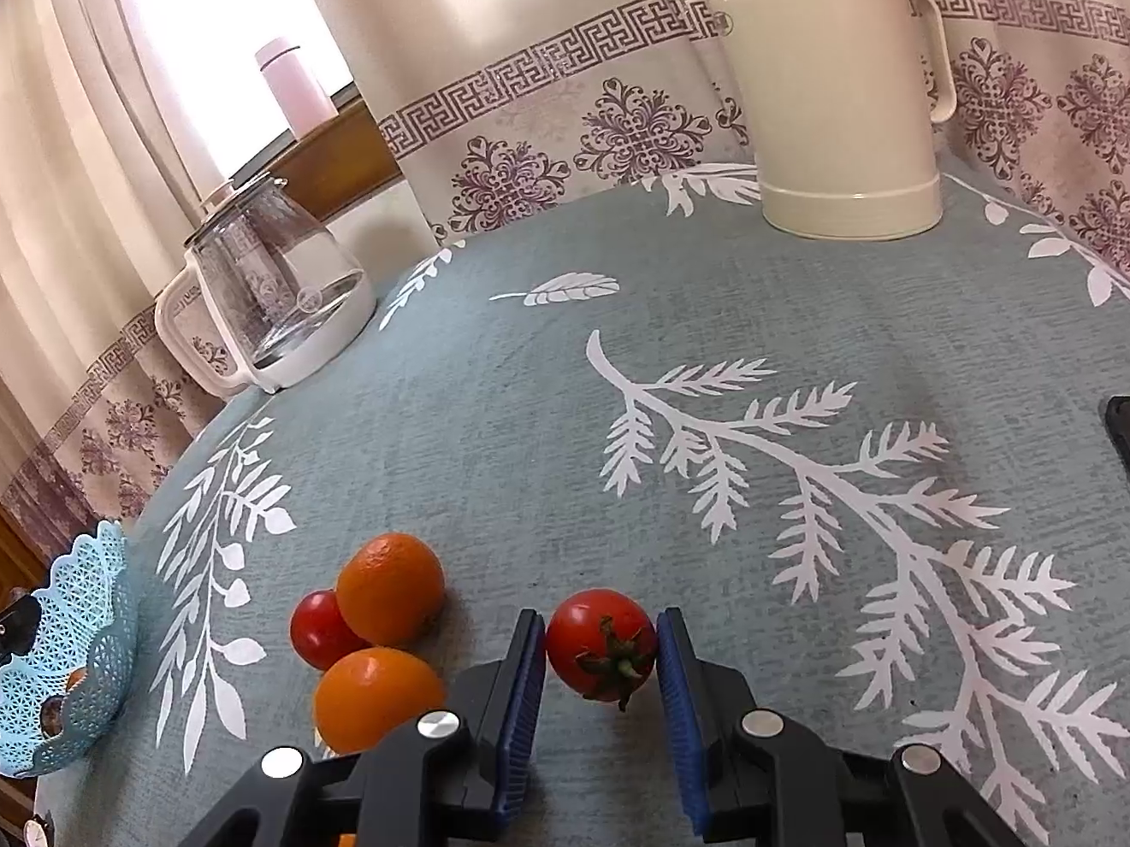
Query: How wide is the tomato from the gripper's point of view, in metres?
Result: A gripper closing on the tomato needs an opening of about 0.027m.
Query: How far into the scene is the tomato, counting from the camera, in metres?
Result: Relative to the camera, the tomato sits at a depth of 0.112m.
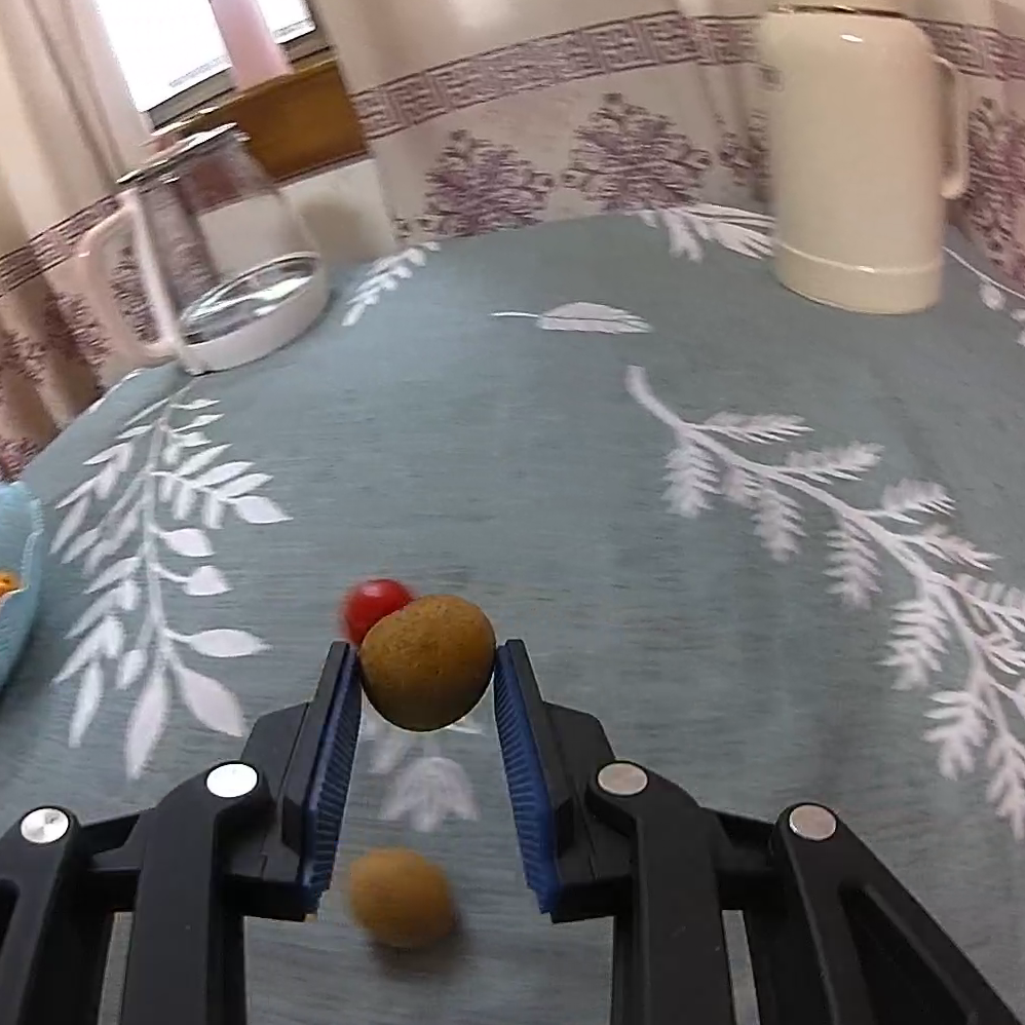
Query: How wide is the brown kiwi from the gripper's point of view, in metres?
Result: A gripper closing on the brown kiwi needs an opening of about 0.028m.
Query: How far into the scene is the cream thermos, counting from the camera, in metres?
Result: Relative to the camera, the cream thermos sits at a depth of 0.257m.
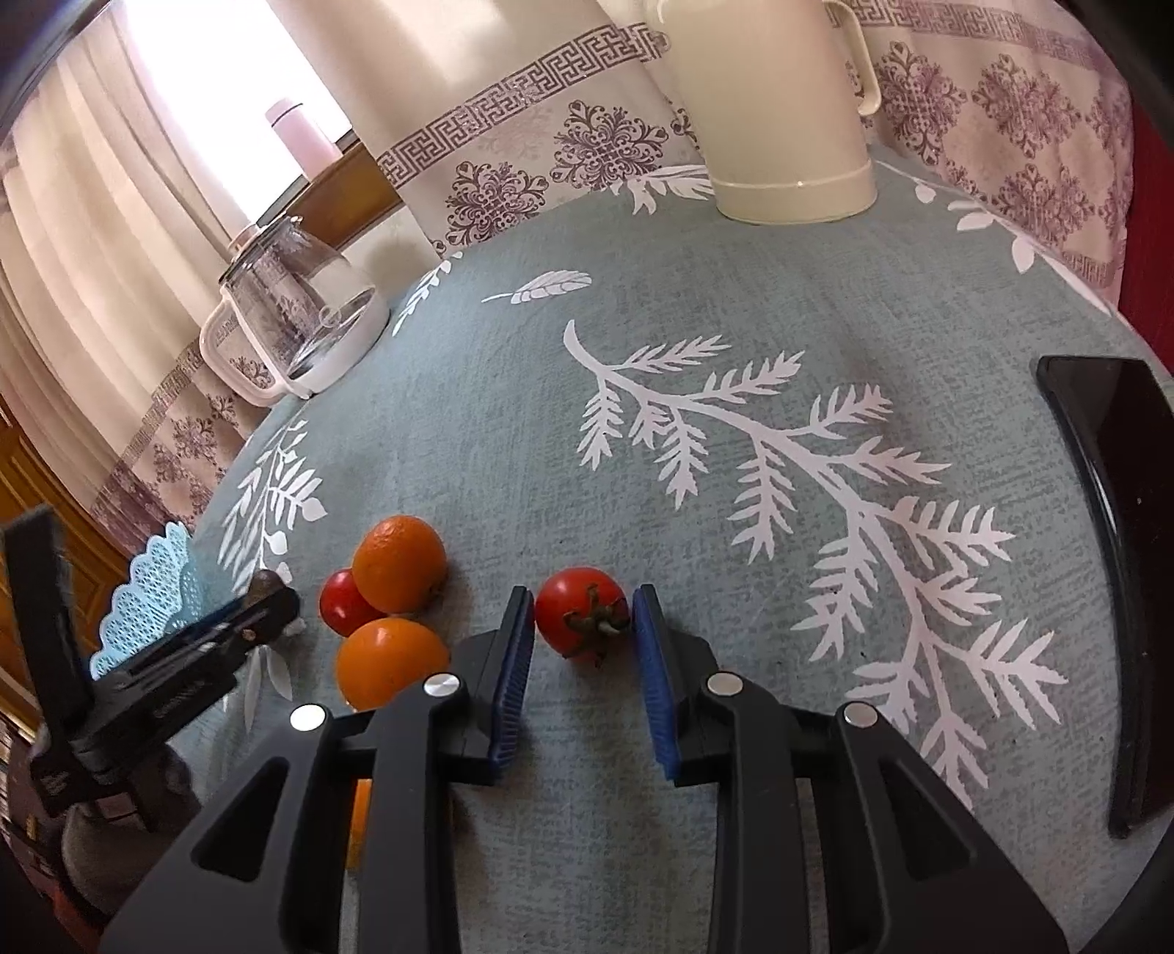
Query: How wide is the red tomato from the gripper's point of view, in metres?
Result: A gripper closing on the red tomato needs an opening of about 0.023m.
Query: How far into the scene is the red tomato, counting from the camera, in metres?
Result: Relative to the camera, the red tomato sits at a depth of 0.114m.
